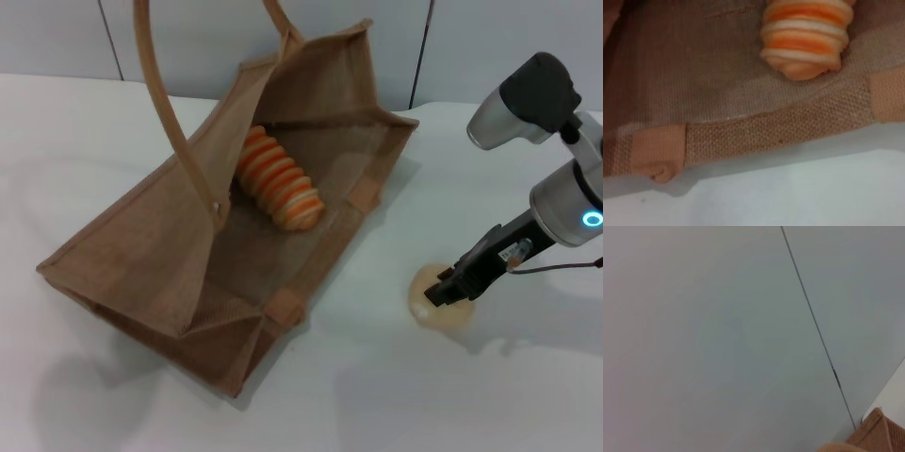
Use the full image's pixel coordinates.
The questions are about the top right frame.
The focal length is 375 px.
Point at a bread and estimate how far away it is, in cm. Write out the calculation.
Pixel: (806, 33)
Opposite edges: (762, 40), (848, 40)
Size in pixels = 848 − 762 = 86 px
True size ≈ 5.5 cm
Depth = focal length × true size / size in pixels = 375 × 5.5 / 86 = 24.0 cm
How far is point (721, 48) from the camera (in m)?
0.29
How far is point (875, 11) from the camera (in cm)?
25.3
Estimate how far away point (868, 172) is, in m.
0.24
